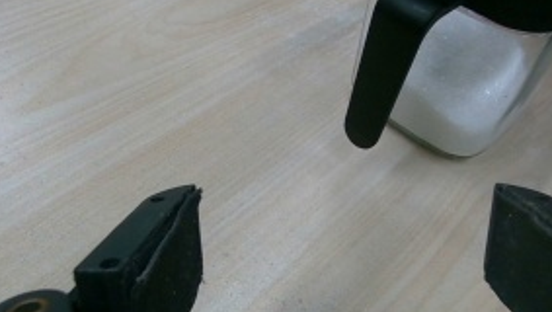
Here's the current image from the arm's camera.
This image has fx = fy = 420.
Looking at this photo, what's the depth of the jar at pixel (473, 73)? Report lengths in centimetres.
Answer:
15.2 cm
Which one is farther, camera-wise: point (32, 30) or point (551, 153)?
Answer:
point (32, 30)
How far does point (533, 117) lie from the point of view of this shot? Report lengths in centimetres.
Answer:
20.2 cm
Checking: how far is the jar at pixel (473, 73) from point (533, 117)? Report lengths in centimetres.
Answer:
7.6 cm
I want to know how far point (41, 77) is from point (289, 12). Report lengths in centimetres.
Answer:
13.4 cm
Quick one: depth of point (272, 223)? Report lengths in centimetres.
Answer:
16.0 cm
